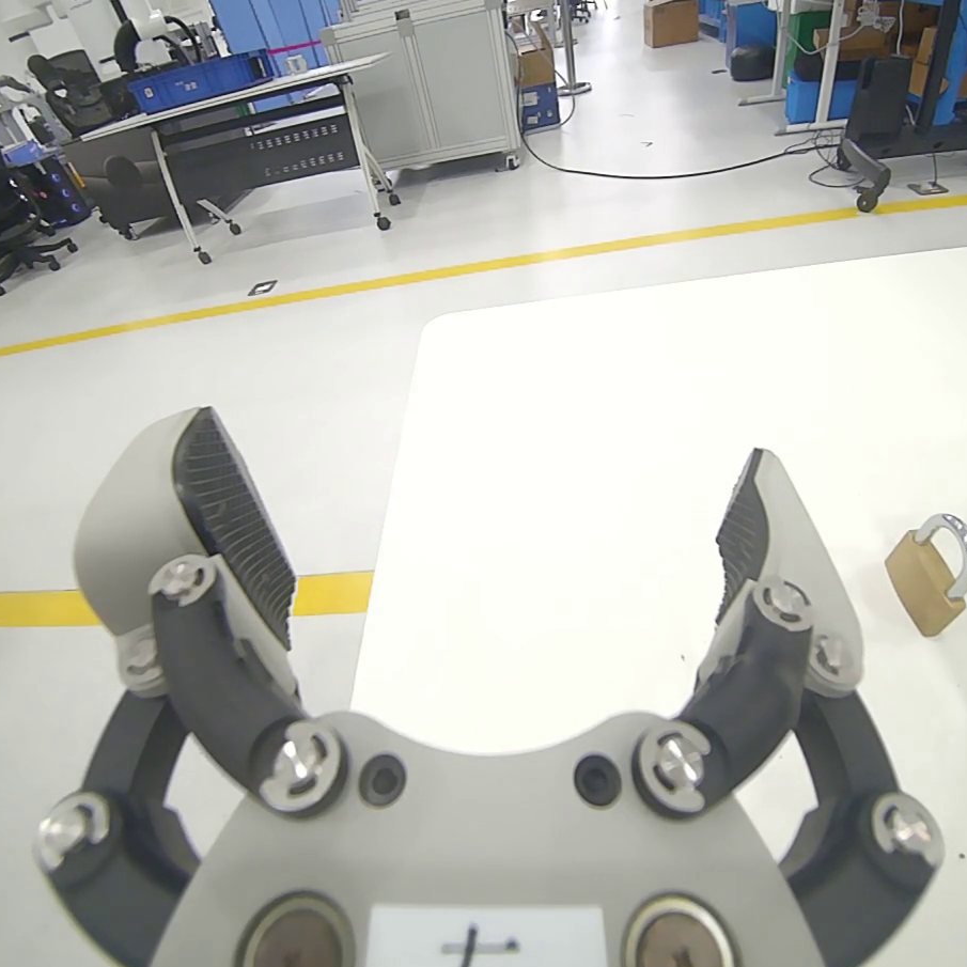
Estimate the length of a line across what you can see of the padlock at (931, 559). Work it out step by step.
True size ≈ 4.3 cm
Opposite edges: (913, 530), (964, 611)
Size in pixels = sqrt((964 - 913)^2 + (611 - 530)^2) = 96 px
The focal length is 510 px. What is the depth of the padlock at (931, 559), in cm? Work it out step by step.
Depth = focal length * true size / size in pixels = 510 * 4.3 / 96 = 22.8 cm
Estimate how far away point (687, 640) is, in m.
0.27
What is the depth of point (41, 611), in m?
1.24
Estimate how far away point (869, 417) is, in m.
0.36
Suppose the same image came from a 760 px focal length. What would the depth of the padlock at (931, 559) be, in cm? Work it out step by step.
Depth = focal length * true size / size in pixels = 760 * 4.3 / 96 = 34.0 cm
